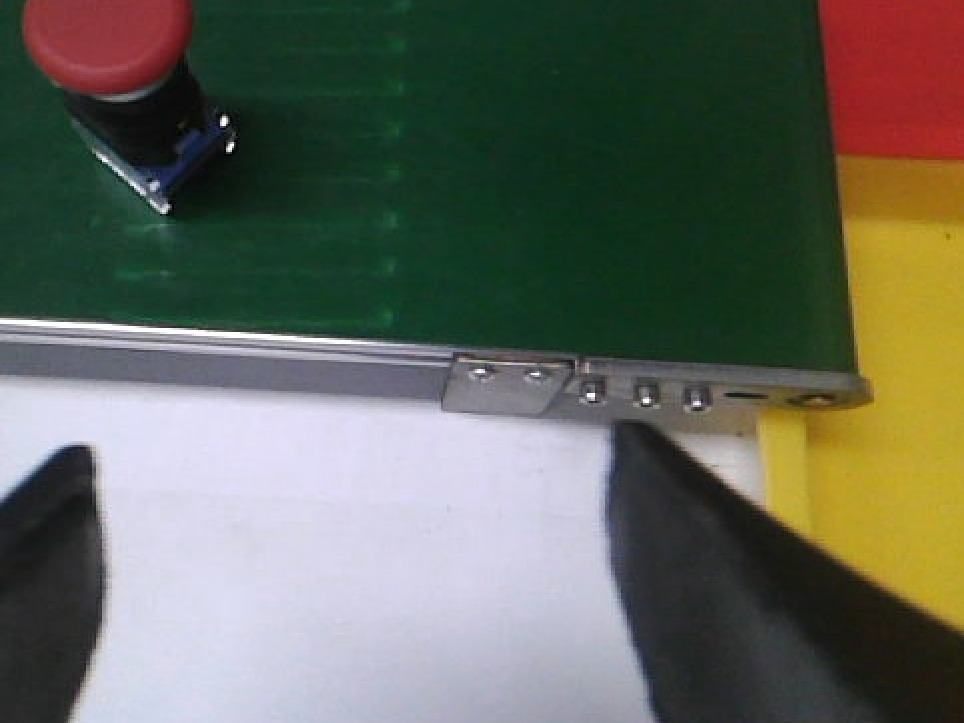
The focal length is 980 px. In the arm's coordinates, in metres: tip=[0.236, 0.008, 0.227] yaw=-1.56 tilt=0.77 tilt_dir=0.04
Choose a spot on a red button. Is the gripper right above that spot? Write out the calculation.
Red button: pixel (108, 10)
Where the gripper would land: (388, 617)
Error right in the image ≈ -0.056 m
Error up in the image ≈ 0.117 m
Image right, in the arm's axes = (cos(yaw), sin(yaw)) = (cos(-1.56), sin(-1.56)) = (0.011, -1.000)
Image up, in the arm's axes = (-sin(yaw), cos(yaw)) = (1.000, 0.011)
Move = error right × image right + error up × image up = -0.056 × (0.011, -1.000) + 0.117 × (1.000, 0.011) = (0.116, 0.057) m
Target = tip + move = (0.236, 0.008) + (0.116, 0.057) = (0.352, 0.065) m
Length of the move = √(0.116² + 0.057²) = 0.129 m
Lined up (within 0.02 m)? 0.129 ≥ 0.02, so no
